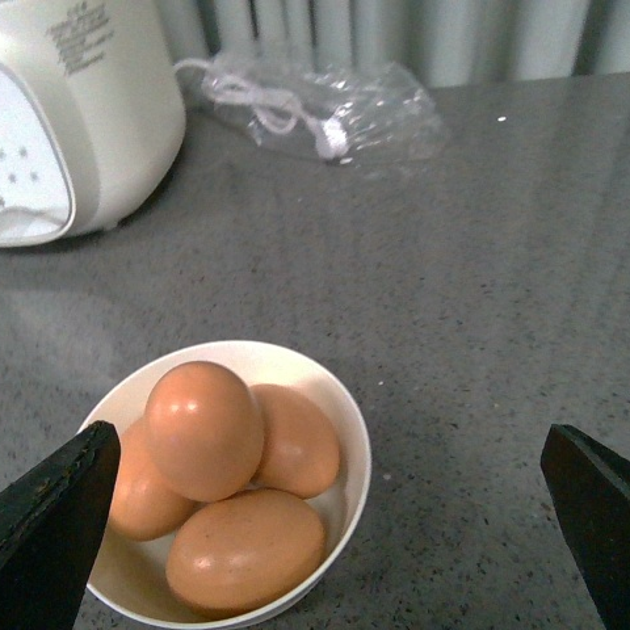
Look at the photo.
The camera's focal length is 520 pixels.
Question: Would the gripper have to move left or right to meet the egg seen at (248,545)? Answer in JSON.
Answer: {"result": "left"}

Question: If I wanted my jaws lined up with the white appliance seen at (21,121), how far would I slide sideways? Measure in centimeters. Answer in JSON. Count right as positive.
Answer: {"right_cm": -16.0}

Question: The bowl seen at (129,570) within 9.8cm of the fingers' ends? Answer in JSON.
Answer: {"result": false}

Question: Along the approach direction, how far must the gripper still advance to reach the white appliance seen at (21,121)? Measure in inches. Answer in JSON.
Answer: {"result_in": 9.7}

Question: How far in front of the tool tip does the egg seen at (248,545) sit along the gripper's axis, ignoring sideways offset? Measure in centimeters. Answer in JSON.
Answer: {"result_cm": 3.7}

